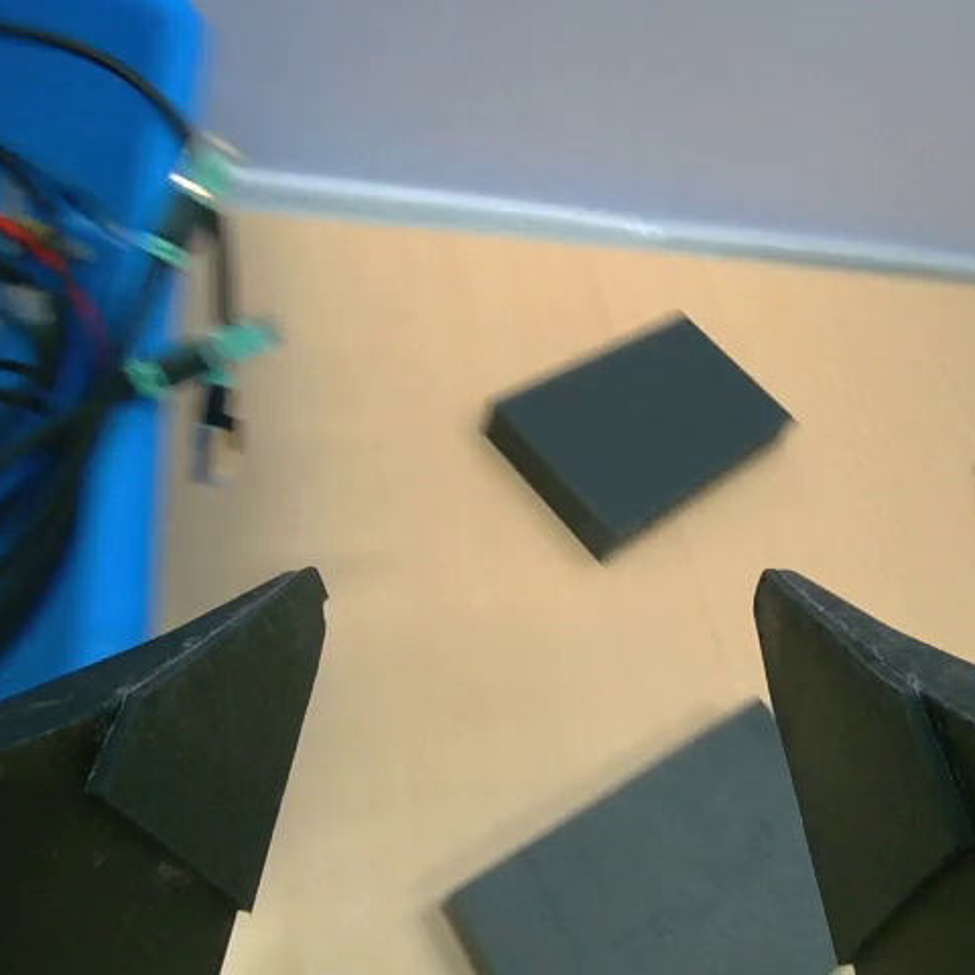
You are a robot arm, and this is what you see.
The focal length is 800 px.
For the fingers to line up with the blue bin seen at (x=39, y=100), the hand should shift 25.7 centimetres left.
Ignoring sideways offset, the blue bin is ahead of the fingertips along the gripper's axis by 31.9 centimetres.
